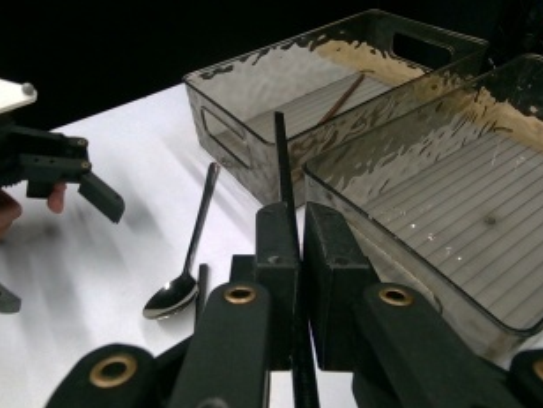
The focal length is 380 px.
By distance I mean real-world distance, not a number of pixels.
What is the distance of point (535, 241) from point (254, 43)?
91.4 centimetres

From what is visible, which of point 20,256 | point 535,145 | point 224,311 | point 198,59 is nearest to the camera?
point 224,311

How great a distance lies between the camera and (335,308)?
0.247 feet

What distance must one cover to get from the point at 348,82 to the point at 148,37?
0.533m

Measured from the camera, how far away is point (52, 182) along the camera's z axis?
0.929 feet

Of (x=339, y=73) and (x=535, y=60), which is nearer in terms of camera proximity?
(x=535, y=60)

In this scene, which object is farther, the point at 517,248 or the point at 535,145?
the point at 535,145

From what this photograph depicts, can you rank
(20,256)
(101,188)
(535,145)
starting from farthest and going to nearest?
(535,145) → (20,256) → (101,188)

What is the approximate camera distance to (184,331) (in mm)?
259

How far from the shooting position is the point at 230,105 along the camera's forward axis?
16.38 inches

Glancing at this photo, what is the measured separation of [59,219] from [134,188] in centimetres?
7.4

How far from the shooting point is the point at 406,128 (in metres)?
0.304

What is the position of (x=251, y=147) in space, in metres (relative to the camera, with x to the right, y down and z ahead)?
(-0.016, -0.045, 0.303)

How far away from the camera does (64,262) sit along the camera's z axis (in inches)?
12.24

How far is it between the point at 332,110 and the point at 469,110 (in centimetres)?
14.0

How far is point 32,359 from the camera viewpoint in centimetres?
25.1

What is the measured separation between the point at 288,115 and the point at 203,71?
0.111 metres

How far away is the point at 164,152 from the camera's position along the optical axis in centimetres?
41.1

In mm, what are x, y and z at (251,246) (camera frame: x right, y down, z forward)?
(-17, 34, 308)

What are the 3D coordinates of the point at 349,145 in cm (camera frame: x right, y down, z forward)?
(5.5, -4.1, 27.5)

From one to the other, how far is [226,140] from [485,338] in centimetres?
24.8

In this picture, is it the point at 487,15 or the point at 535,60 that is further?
the point at 487,15

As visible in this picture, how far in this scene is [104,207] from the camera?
0.958 ft
